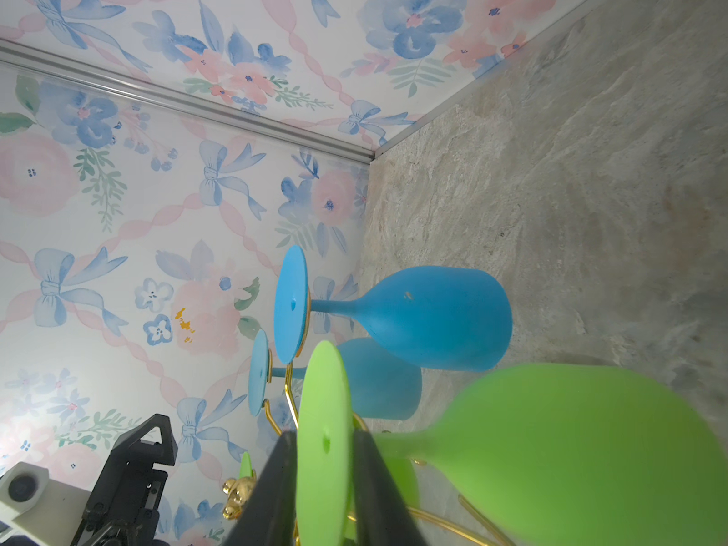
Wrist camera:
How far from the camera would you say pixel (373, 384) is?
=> 30.8 cm, roughly.
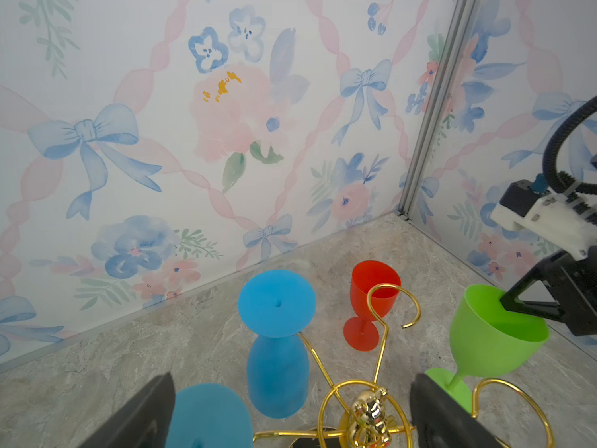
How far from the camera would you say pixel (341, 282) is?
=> 66.1 cm, roughly.
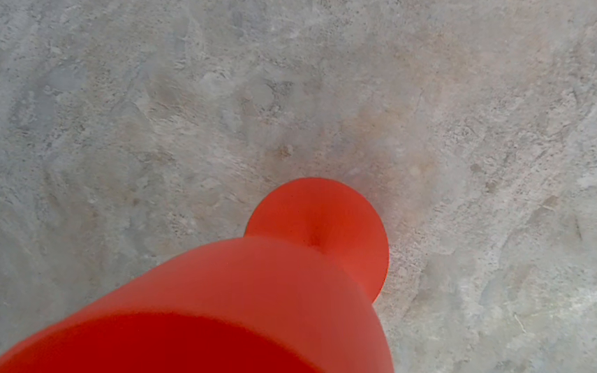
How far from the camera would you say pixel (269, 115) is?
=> 28.2 cm, roughly.
